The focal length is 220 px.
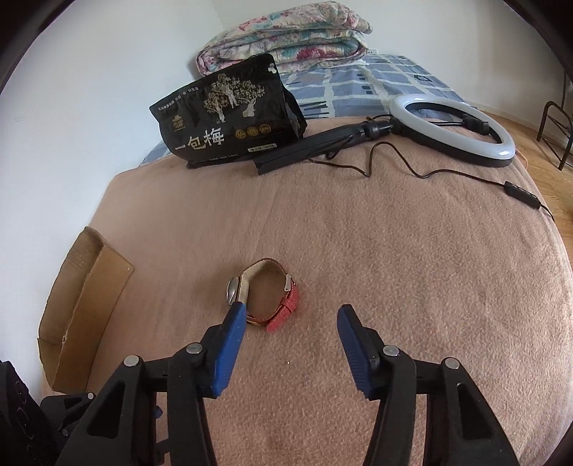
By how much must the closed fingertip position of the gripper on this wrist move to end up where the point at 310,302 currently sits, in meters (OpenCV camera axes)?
(0.017, 0.008, 0.050)

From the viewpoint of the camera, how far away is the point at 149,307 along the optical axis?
22.0 centimetres

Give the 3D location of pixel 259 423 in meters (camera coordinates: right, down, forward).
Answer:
(-0.023, 0.136, 0.131)

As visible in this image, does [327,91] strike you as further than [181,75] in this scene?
No

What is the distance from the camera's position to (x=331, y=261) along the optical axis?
19.6cm

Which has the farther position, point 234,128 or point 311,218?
point 234,128

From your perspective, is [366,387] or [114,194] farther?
[114,194]

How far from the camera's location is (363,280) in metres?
0.18

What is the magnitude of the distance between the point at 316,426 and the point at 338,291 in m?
0.11

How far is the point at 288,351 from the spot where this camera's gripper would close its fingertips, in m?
0.06

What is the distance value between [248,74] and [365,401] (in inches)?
14.22

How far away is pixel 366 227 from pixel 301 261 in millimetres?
72

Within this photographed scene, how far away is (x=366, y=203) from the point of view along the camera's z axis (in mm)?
222

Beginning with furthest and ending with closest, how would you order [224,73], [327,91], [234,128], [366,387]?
1. [327,91]
2. [234,128]
3. [224,73]
4. [366,387]

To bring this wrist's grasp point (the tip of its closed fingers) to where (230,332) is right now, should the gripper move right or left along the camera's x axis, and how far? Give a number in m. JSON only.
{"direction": "left", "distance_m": 0.026}

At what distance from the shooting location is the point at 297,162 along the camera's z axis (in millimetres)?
290

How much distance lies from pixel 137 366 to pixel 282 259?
16.4 centimetres

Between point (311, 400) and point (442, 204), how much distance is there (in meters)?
0.23

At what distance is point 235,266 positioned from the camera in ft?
0.72

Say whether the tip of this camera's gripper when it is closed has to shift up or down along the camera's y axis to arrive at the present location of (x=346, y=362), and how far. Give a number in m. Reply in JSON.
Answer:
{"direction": "down", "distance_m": 0.048}

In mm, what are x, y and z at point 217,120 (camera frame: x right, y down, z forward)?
(-107, -192, 277)

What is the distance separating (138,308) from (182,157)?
0.893 feet

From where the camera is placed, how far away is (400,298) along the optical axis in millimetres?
159

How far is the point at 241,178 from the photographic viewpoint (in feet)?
1.00

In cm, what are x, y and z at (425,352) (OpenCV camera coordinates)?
(10.4, 7.9, 13.0)

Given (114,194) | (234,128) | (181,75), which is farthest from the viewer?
(181,75)

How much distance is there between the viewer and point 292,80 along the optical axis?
63.1cm
